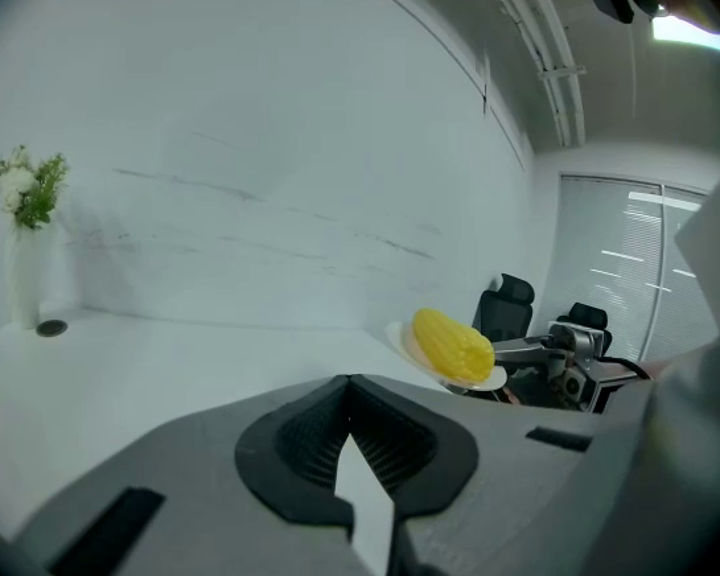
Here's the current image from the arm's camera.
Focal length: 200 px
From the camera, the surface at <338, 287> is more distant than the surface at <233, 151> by 10 in.
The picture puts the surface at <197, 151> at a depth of 12 in.
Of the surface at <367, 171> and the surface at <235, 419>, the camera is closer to the surface at <235, 419>.
